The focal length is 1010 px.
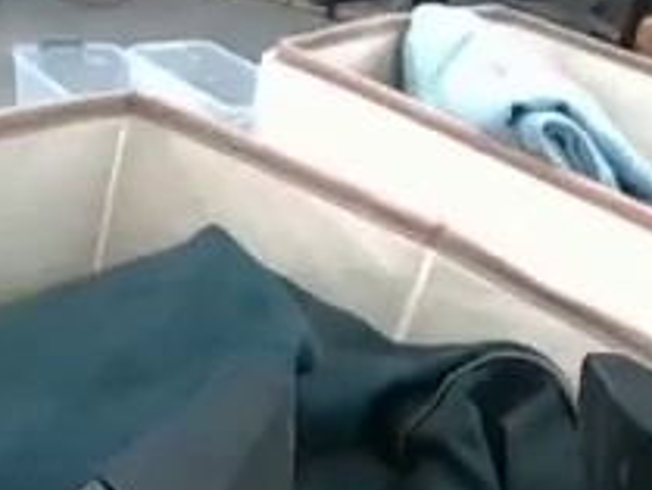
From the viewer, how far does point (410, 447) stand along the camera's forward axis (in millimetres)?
338

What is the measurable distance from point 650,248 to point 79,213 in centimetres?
24.2

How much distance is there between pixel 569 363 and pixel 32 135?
0.691 ft

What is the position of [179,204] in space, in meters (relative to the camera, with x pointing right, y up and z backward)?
(-0.060, 0.017, -0.416)

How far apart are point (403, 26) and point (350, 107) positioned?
0.509 feet

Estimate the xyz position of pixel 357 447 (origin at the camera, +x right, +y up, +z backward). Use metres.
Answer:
(0.011, -0.068, -0.342)

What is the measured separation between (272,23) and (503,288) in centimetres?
393.4

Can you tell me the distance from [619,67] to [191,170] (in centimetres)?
39.7

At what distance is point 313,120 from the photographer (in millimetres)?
510

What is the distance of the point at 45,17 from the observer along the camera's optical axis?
361.0cm

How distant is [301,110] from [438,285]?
0.176 metres

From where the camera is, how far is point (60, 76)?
2597 millimetres

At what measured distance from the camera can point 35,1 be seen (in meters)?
3.766

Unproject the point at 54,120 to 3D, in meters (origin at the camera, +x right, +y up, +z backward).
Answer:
(-0.103, 0.047, -0.384)

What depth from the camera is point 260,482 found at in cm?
8.2

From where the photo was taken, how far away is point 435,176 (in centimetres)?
48.4

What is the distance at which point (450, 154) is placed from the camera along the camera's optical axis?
1.567 ft

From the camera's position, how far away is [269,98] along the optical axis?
0.519 m
